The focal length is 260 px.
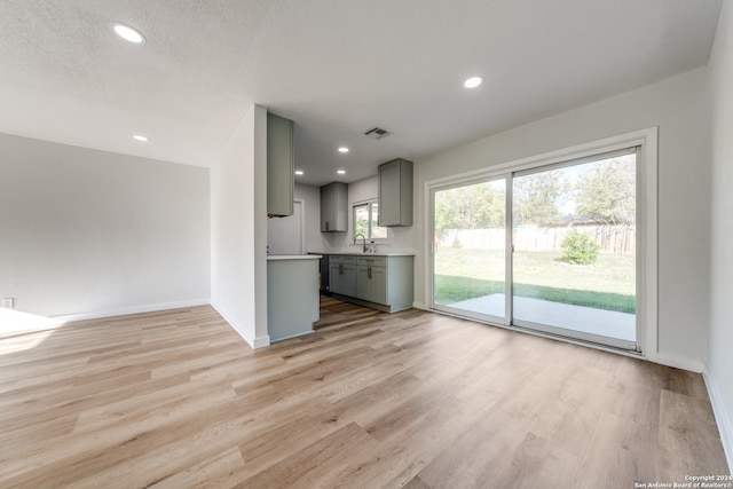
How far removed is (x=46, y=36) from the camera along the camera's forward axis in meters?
1.77

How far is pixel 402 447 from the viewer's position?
137 cm

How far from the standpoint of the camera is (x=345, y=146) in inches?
150

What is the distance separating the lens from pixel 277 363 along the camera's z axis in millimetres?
2355

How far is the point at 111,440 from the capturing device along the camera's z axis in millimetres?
1424

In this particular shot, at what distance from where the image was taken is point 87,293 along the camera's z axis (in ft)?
12.4

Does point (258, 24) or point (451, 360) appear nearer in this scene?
point (258, 24)

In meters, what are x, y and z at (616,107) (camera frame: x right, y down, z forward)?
(2.38, -1.31, 2.51)

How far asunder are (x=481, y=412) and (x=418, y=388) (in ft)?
1.44

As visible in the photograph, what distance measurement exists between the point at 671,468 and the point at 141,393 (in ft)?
10.2

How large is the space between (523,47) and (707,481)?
8.54 ft

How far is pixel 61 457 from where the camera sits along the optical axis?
130 cm

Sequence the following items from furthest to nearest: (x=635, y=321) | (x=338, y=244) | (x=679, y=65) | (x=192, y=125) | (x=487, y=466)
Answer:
(x=338, y=244) → (x=192, y=125) → (x=635, y=321) → (x=679, y=65) → (x=487, y=466)

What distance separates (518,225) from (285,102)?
3.03 m

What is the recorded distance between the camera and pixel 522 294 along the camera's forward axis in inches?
129

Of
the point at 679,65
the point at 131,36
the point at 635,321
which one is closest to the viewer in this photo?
the point at 131,36

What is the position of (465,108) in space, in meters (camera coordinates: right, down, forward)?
(1.04, -1.43, 2.76)

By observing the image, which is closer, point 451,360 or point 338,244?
point 451,360

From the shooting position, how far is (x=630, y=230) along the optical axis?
2.51 metres

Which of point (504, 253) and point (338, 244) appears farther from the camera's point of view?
point (338, 244)

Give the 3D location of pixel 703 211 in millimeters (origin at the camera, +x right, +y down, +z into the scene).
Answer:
(2667, -263, 2084)

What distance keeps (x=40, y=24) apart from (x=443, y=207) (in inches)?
165

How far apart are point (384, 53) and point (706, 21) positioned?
2063 mm
